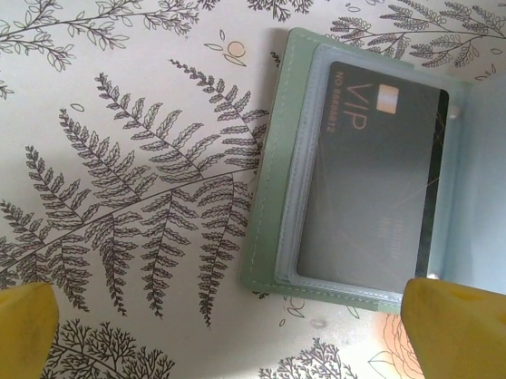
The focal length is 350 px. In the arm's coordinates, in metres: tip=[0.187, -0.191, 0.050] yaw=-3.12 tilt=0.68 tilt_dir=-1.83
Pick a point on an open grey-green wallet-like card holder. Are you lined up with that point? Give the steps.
Open grey-green wallet-like card holder: at (275, 177)
Going straight down, the gripper lands at: (207, 279)
Error right in the picture: about 0.026 m
Error up in the picture: about 0.037 m
Picture right, in the arm's axes = (cos(yaw), sin(yaw)) = (cos(-3.12), sin(-3.12)) = (-1.000, -0.022)
Picture up, in the arm's axes = (-sin(yaw), cos(yaw)) = (0.022, -1.000)
Move = error right * picture right + error up * picture up = 0.026 * (-1.000, -0.022) + 0.037 * (0.022, -1.000) = (-0.025, -0.038) m
Target = tip + move = (0.187, -0.191) + (-0.025, -0.038) = (0.162, -0.229) m
Length of the move = sqrt((-0.025)^2 + (-0.038)^2) = 0.045 m
Lined up (within 0.02 m)? 0.045 >= 0.02, so no
